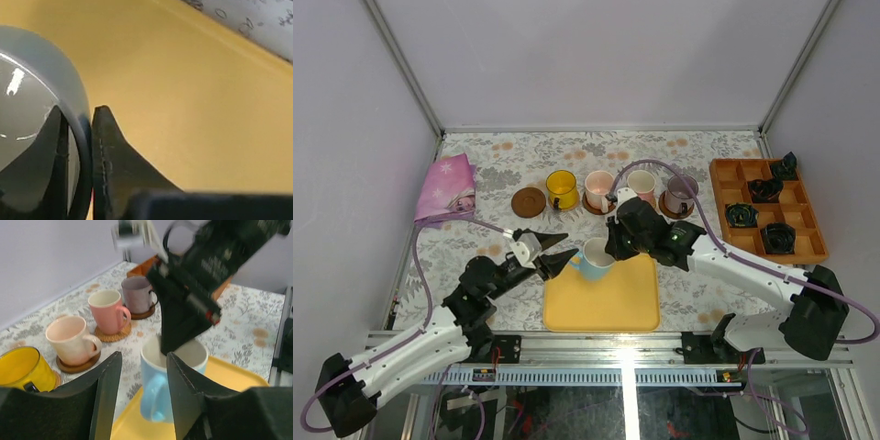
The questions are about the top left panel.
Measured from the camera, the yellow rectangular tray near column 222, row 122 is 11.0 inches away.
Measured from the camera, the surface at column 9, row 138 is 8.3 inches away.
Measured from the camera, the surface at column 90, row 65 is 11.2 inches away.
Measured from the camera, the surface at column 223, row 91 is 10.8 inches away.
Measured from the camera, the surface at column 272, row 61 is 10.4 inches away.
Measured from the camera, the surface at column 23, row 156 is 3.7 inches away.
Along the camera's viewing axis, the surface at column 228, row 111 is 10.9 inches out.
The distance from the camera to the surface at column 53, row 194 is 2.9 inches.
